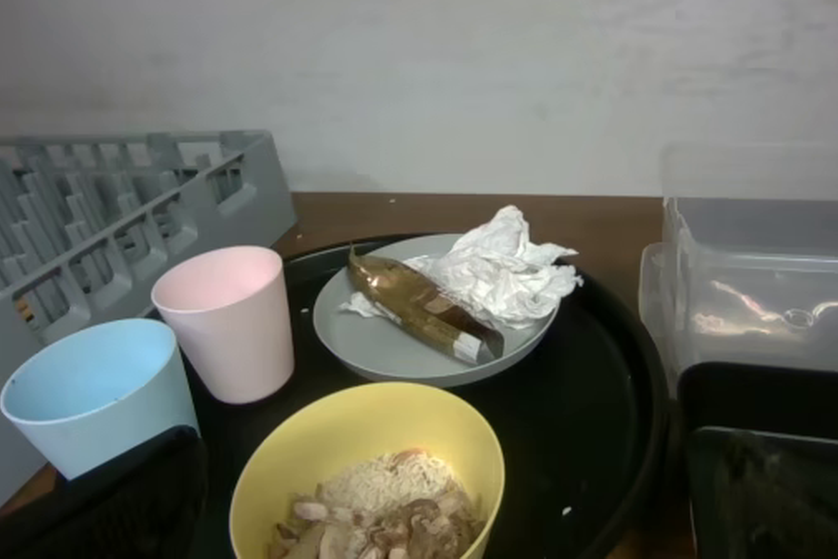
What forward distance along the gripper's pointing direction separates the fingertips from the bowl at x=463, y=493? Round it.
13 centimetres
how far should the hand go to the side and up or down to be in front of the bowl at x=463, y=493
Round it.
0 centimetres right and 15 centimetres down
